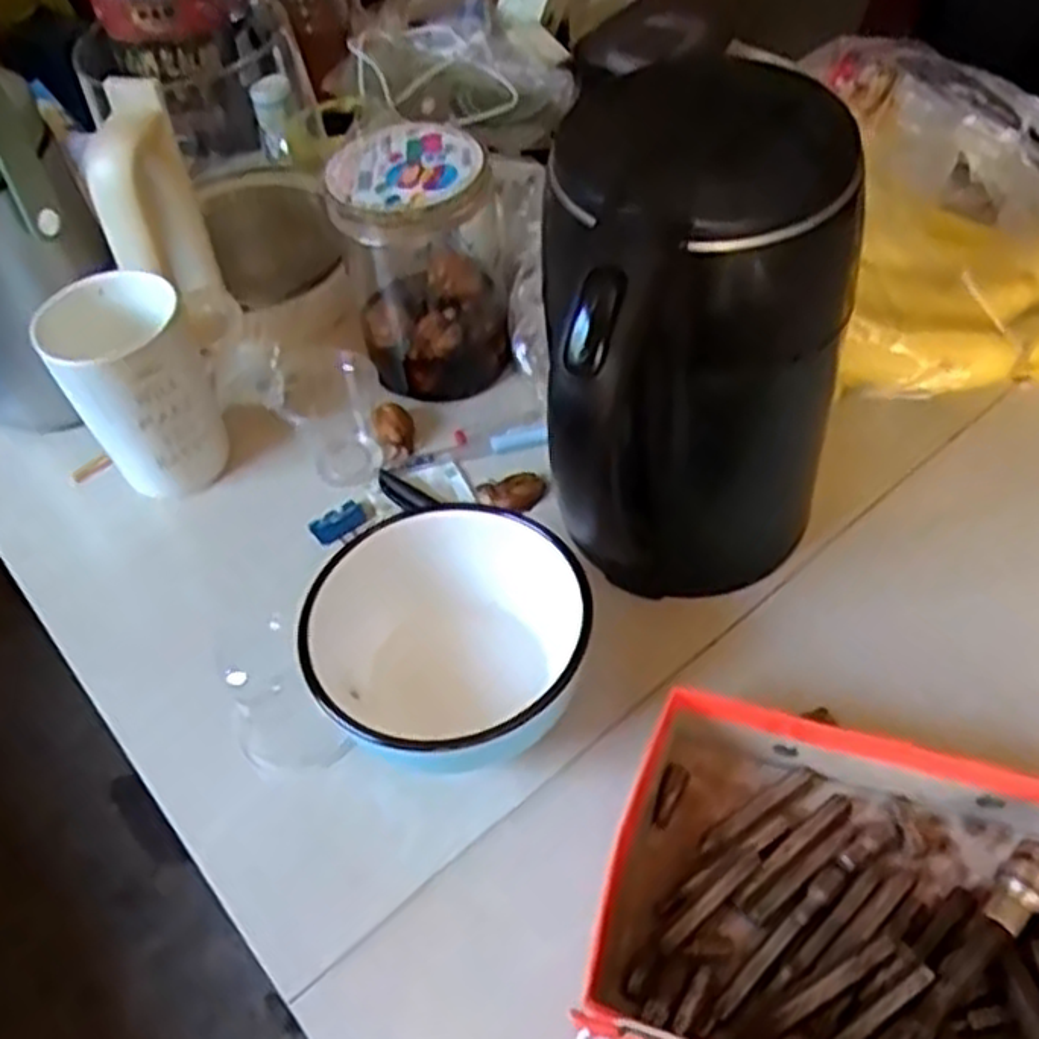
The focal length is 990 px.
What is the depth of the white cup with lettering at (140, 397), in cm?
61.8
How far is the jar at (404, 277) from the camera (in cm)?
65.1
